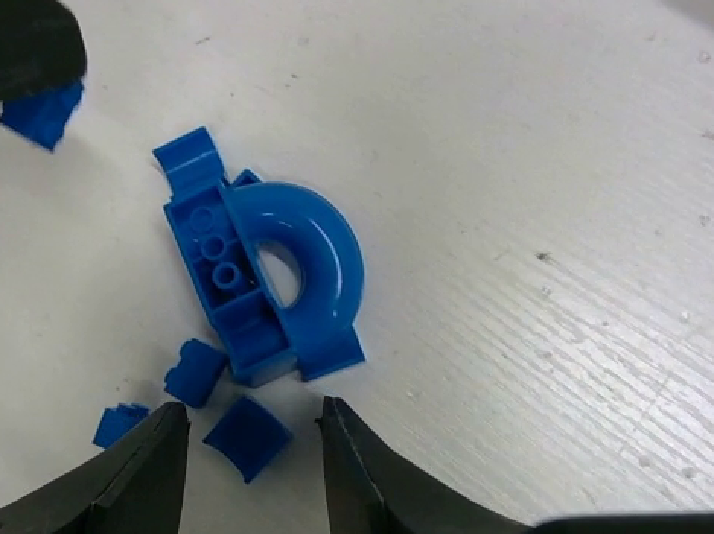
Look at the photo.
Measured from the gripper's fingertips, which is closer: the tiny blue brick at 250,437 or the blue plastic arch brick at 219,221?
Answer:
the tiny blue brick
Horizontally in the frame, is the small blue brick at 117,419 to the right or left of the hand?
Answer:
left
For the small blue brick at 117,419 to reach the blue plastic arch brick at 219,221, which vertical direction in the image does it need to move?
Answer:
up
